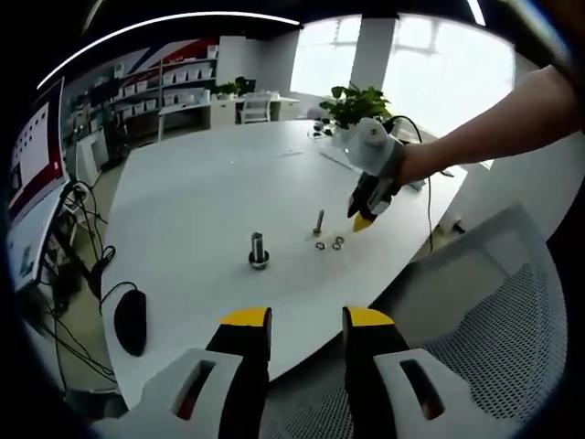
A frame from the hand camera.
Is the distance from the camera to point (363, 317) smaller than the distance from the camera to point (266, 103)? Answer: Yes.
distance camera point (457, 247)
Answer in mm. Just the number. Answer: 280
Work out how far point (369, 327) is from the camera's viewpoint. Answer in mm. Just the number. Answer: 80
i need the depth for point (392, 72)
Answer in mm. Just the number. Answer: 2013
Not the pixel distance, the real one: how far is point (369, 327) from point (363, 317) in mm? Just the number. Answer: 10
Range to point (217, 246) in mm? Just the number. Answer: 345
